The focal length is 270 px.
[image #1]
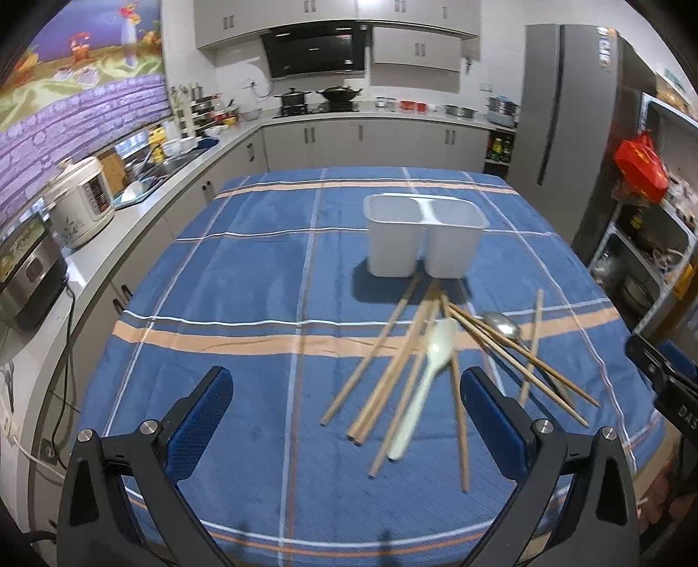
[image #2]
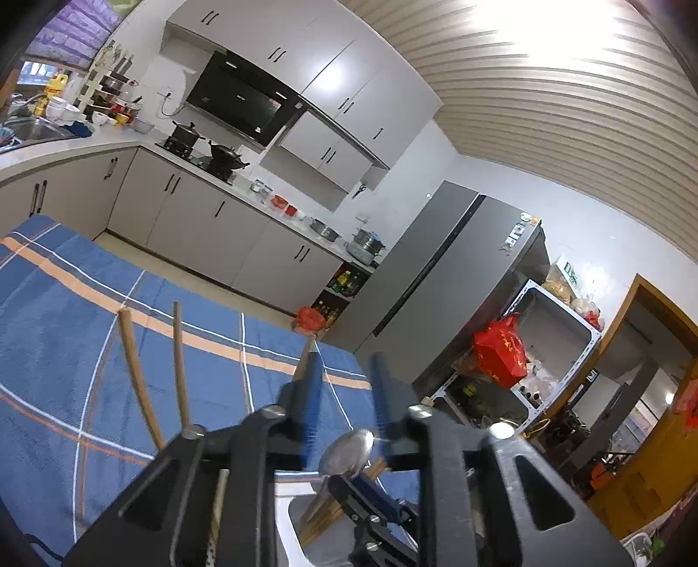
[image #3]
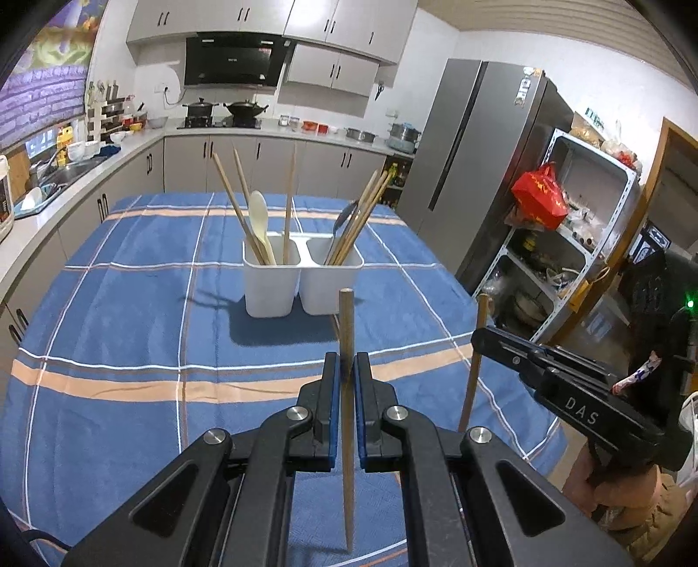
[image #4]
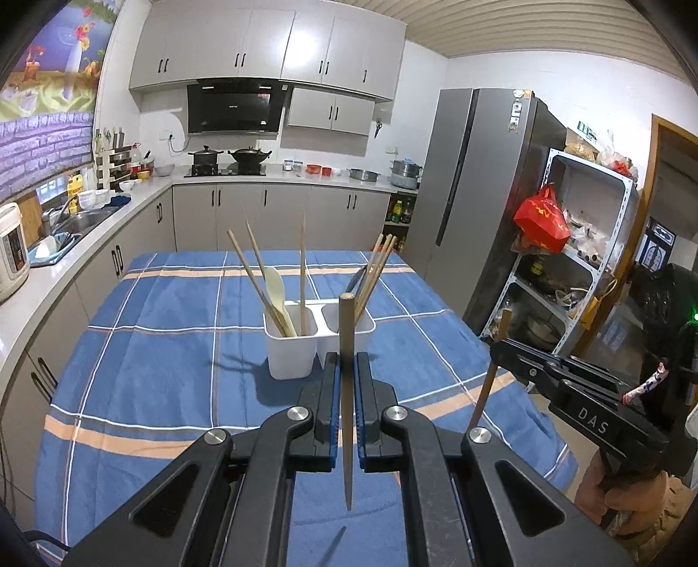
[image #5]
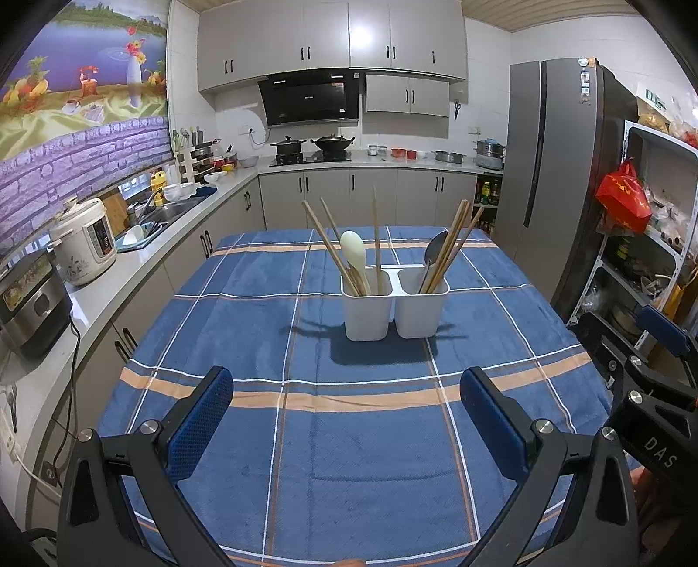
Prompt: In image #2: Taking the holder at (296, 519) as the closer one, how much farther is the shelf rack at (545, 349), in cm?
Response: 135.2 cm.

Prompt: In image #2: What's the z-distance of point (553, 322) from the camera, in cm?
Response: 151.4 cm.

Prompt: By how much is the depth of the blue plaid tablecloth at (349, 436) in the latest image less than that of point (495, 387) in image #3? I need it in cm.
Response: 6.7 cm.

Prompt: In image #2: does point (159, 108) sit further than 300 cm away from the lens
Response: No.

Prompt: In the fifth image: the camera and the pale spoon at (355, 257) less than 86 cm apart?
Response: Yes.

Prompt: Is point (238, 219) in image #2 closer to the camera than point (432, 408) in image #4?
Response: No.

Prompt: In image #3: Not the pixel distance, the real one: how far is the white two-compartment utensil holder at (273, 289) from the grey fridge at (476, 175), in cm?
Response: 159.1 cm.

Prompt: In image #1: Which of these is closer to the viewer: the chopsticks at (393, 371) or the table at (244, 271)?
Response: The chopsticks.

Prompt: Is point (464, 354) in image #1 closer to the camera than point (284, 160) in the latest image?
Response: Yes.

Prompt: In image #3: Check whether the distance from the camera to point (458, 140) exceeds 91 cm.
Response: Yes.

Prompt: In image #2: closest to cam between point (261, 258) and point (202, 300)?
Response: Point (202, 300).

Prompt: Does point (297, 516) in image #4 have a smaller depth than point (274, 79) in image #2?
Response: Yes.

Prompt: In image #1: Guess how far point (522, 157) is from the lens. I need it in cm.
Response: 151.1 cm.

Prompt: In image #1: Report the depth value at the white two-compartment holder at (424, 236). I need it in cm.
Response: 31.6 cm.

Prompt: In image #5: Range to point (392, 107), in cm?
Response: 200.5 cm.

